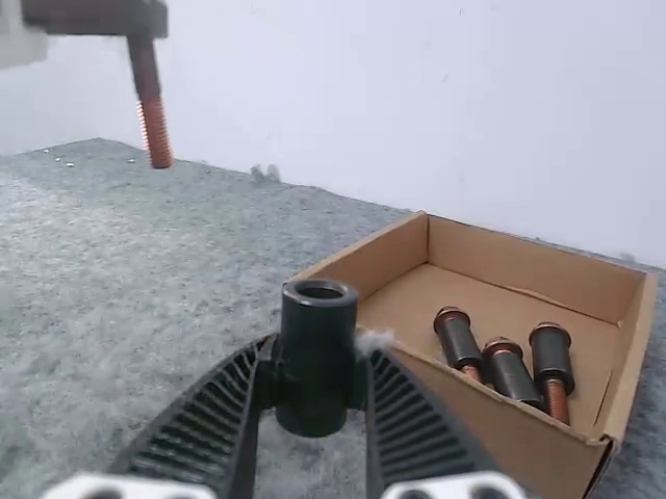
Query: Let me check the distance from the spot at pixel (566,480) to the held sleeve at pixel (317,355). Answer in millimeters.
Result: 124
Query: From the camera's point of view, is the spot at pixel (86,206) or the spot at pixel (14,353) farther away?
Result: spot at pixel (86,206)
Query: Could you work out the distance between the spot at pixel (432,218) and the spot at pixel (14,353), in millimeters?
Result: 264
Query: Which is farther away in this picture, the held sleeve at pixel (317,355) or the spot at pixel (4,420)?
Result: spot at pixel (4,420)
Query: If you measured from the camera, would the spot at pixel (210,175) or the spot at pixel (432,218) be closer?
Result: spot at pixel (432,218)
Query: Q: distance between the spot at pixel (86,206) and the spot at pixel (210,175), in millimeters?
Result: 141
